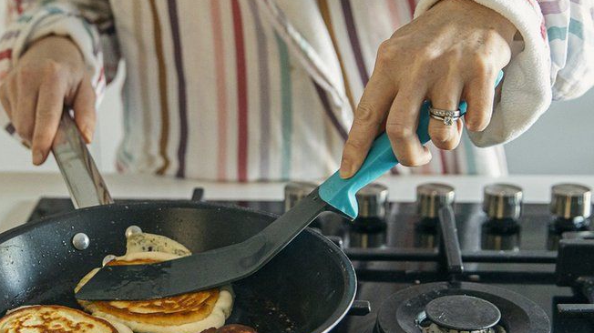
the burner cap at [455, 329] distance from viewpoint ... 90.4 centimetres
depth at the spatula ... 94.6 centimetres
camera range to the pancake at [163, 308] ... 94.3 centimetres
